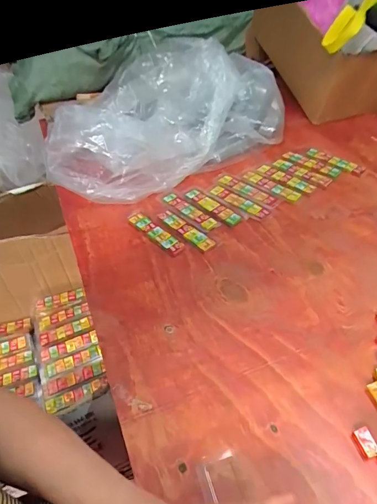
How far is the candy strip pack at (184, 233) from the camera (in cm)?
58.0
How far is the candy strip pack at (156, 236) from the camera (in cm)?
57.9
